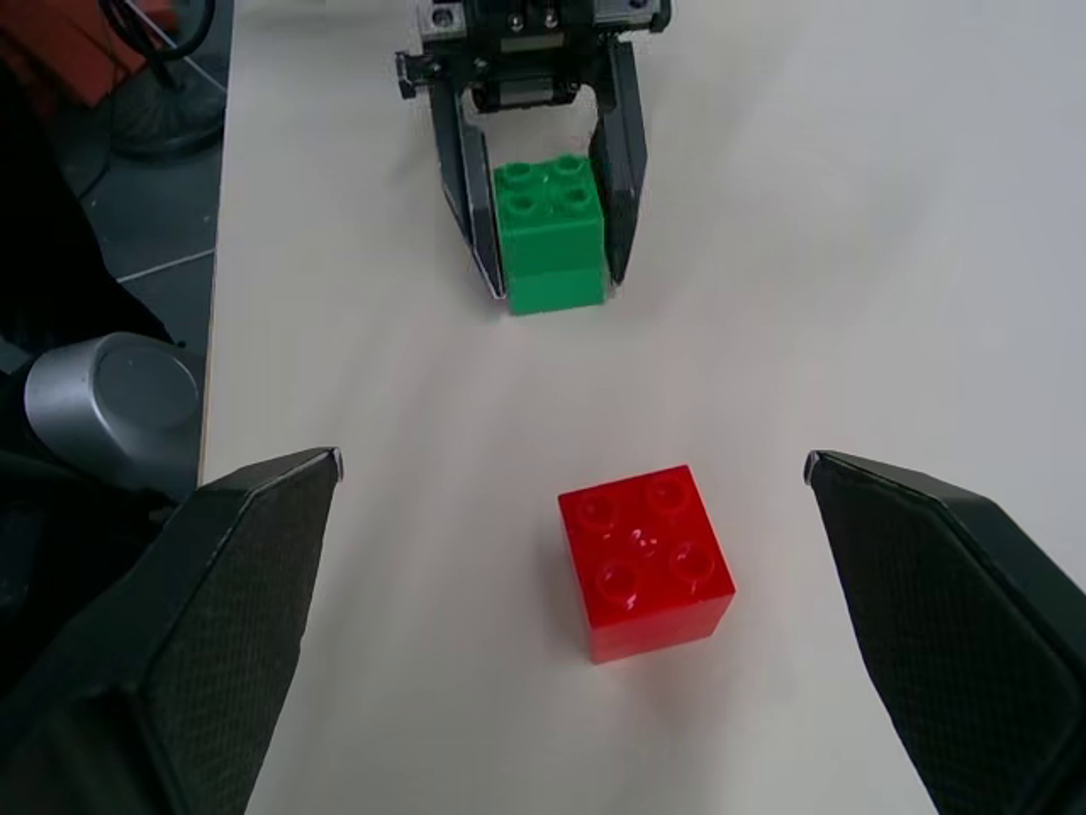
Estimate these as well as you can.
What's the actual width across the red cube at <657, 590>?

3 centimetres

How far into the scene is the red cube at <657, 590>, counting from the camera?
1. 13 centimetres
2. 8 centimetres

1

